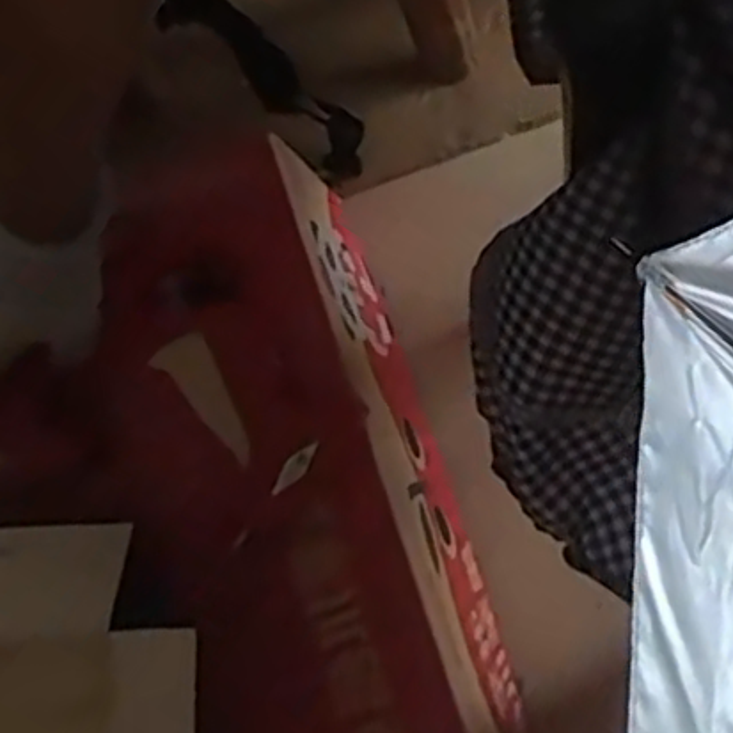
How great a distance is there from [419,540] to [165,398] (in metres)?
0.17

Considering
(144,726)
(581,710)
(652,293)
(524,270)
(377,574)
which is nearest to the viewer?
(652,293)

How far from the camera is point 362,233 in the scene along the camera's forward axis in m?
0.79

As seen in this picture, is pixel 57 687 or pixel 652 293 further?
pixel 57 687

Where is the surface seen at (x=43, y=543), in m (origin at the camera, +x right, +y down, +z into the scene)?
(-0.162, 0.086, 0.576)

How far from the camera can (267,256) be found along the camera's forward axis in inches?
24.25

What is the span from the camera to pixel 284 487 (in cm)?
58.7

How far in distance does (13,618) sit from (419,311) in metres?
0.34

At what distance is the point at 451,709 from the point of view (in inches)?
23.54

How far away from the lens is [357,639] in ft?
1.94

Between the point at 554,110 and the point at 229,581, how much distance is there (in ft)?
1.36

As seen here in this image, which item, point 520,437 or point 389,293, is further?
point 389,293

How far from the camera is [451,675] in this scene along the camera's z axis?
0.61m

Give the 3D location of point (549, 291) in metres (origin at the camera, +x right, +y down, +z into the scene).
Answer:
(0.076, -0.031, 0.419)

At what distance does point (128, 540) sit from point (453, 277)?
31.6 cm

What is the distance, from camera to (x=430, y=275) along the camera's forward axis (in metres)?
0.78

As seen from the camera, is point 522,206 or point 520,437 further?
point 522,206

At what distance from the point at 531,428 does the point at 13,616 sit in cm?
28.2

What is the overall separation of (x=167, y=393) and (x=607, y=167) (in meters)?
0.32

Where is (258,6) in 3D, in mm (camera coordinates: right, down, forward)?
(-83, -275, 764)

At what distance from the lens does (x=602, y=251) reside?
15.48 inches

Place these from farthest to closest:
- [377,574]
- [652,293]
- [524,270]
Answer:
1. [377,574]
2. [524,270]
3. [652,293]

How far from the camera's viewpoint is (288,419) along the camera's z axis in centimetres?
59.8
